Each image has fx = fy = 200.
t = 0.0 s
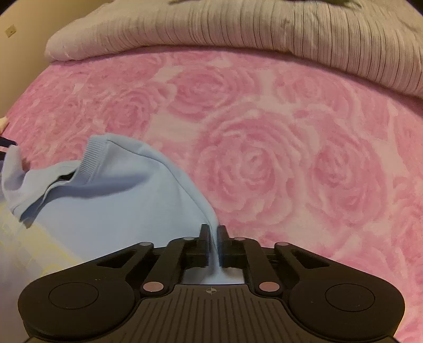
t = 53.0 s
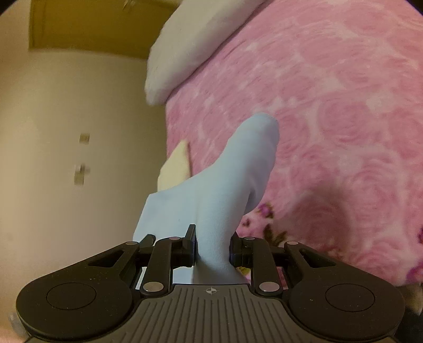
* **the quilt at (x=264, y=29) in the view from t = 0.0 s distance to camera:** 20.3 cm.
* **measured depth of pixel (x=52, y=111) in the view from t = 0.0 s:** 34.0 cm.
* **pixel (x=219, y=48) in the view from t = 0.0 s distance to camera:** 28.1 cm.
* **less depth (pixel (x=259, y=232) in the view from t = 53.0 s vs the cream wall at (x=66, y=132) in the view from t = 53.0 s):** Pixel (x=259, y=232) in the view from t = 53.0 s.
